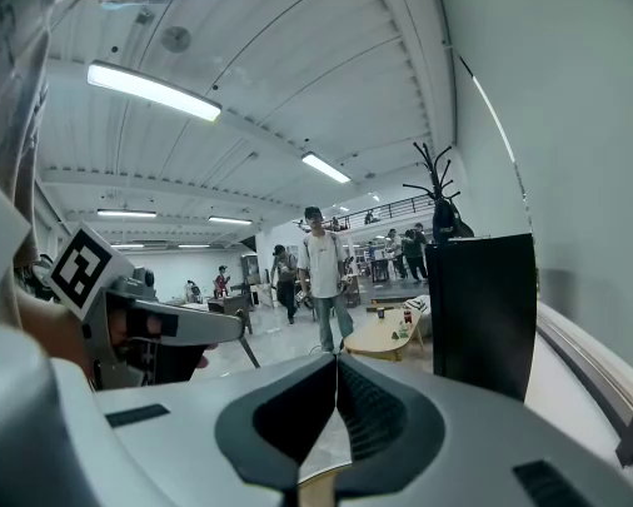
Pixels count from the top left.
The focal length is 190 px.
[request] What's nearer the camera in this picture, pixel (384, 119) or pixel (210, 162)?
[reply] pixel (384, 119)
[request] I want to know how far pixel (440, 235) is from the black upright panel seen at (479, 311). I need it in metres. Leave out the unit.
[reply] 0.54
